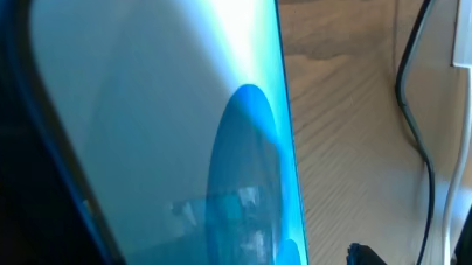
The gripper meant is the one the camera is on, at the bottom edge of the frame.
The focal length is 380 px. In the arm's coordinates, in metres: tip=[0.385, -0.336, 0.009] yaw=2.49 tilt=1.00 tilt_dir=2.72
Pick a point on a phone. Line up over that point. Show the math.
Phone: pixel (138, 60)
Where the gripper would land: (258, 258)
Gap right in the image ~ -0.032 m
Gap up in the image ~ 0.052 m
Image right, in the arm's axes = (cos(yaw), sin(yaw)) = (cos(2.49), sin(2.49)) = (-0.795, 0.606)
Image up, in the arm's axes = (-sin(yaw), cos(yaw)) = (-0.606, -0.795)
Move = gap right * image right + gap up * image up = -0.032 * (-0.795, 0.606) + 0.052 * (-0.606, -0.795) = (-0.006, -0.061) m
Goal = tip + move = (0.385, -0.336) + (-0.006, -0.061) = (0.379, -0.397) m
Length of the move = sqrt((-0.006)**2 + (-0.061)**2) = 0.061 m
Lined up before moving (within 0.02 m)? 0.061 >= 0.02, so no
